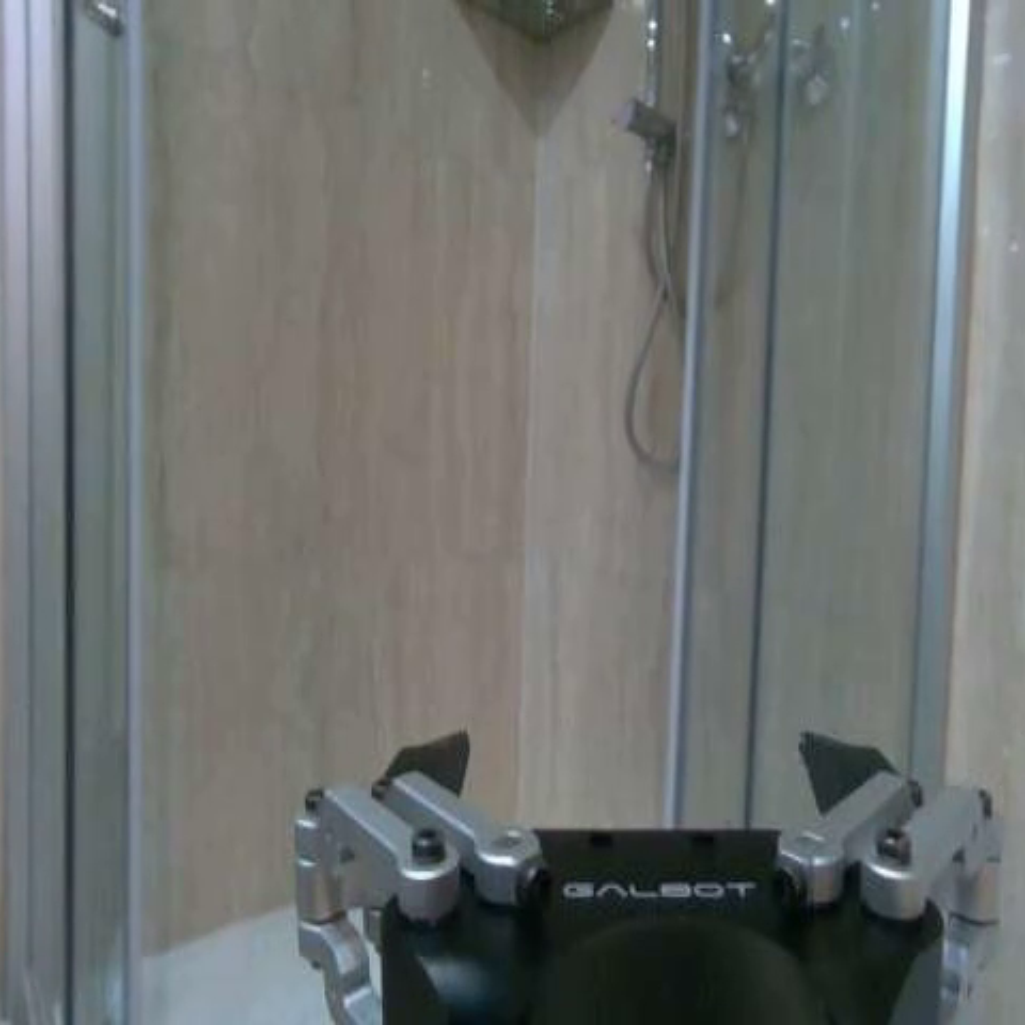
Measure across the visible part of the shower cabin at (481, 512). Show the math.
True size: about 122.5 cm
Edge pixels: (9, 512), (953, 512)
Apparent size = 953 - 9 = 944 px
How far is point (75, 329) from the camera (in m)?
0.65
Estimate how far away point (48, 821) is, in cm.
90.5
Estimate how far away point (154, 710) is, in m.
1.04
